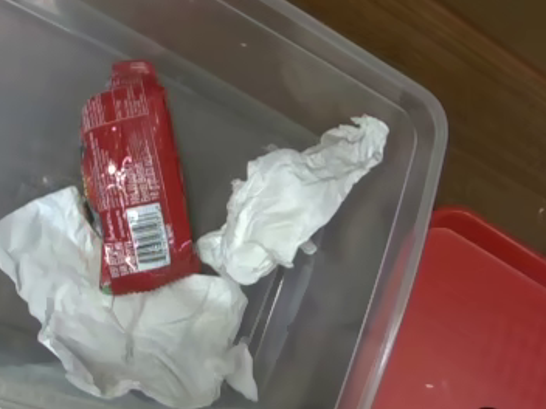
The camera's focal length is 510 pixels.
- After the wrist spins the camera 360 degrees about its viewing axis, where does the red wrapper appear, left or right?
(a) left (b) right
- (a) left
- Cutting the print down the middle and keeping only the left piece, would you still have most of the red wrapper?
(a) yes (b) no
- (a) yes
